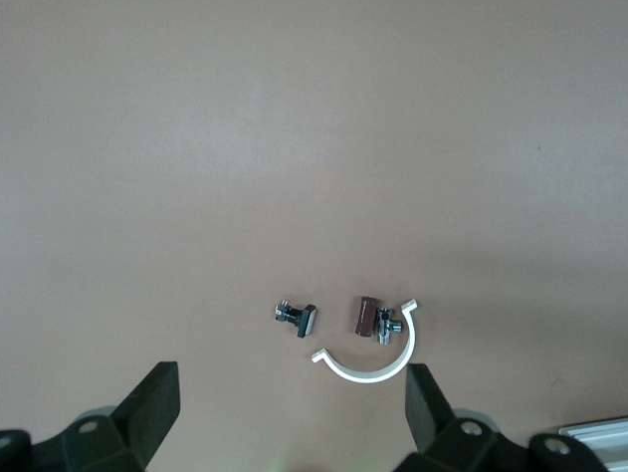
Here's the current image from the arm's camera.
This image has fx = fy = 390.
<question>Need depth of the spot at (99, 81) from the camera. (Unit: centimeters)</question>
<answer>It's 64.9 cm away.</answer>
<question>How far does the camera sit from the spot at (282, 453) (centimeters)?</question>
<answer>It's 69.7 cm away.</answer>
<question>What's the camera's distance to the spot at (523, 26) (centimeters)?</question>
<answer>Approximately 56.8 cm.</answer>
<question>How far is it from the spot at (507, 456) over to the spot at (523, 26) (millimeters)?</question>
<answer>They're about 650 mm apart.</answer>
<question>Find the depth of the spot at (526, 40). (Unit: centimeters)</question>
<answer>Estimated at 56.9 cm.</answer>
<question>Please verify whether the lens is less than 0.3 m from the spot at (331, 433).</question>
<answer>no</answer>
